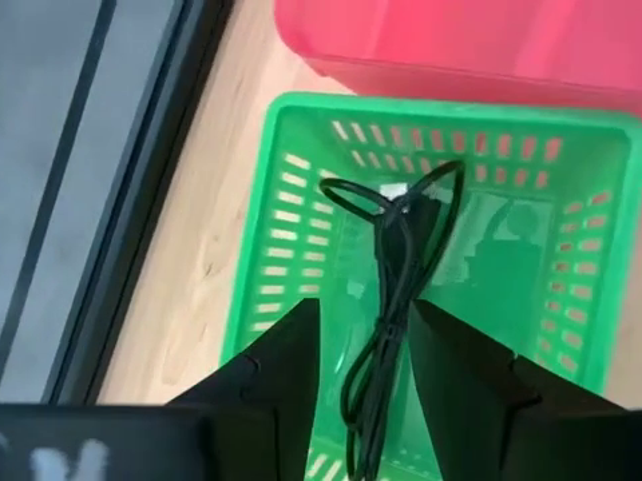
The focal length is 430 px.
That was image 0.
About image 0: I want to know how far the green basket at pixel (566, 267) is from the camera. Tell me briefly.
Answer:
I'd estimate 14.6 cm.
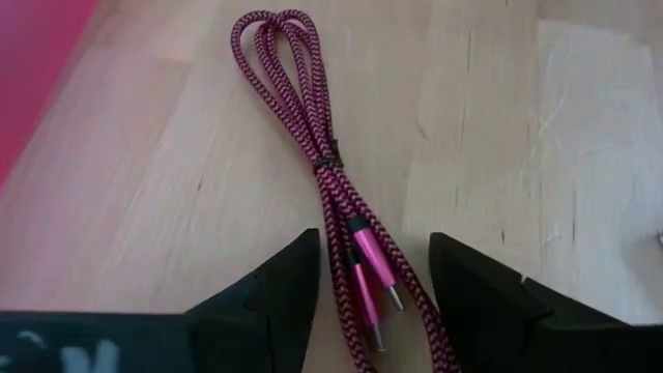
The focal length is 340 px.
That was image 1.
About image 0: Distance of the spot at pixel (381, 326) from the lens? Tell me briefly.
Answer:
Looks like 17.1 cm.
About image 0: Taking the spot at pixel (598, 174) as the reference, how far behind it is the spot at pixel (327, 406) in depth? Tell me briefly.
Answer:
Around 6.4 cm, I think.
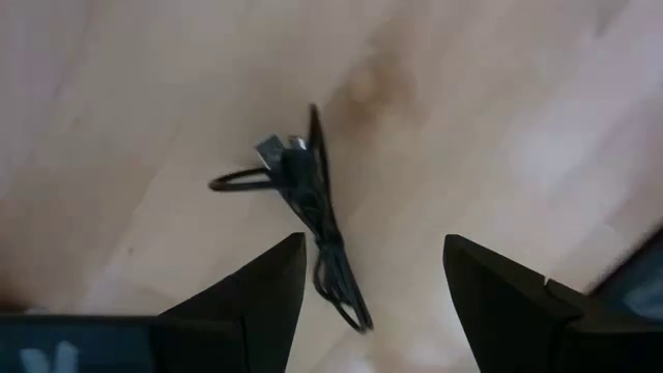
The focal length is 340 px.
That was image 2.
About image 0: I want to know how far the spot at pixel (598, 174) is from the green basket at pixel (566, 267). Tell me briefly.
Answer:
roughly 3.4 cm
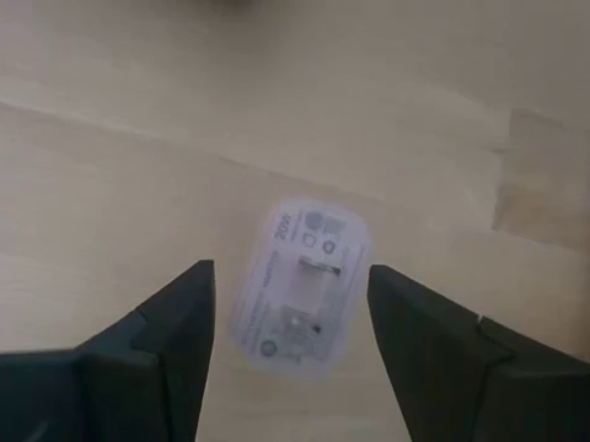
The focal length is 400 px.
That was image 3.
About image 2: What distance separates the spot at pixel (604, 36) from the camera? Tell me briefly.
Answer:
Approximately 16.8 cm.
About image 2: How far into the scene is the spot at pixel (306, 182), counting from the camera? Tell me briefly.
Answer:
That's 15.8 cm.
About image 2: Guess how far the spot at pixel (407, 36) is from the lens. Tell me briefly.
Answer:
Roughly 15.2 cm from the viewpoint.
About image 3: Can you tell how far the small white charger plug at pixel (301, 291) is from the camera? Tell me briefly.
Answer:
13.5 cm or so.
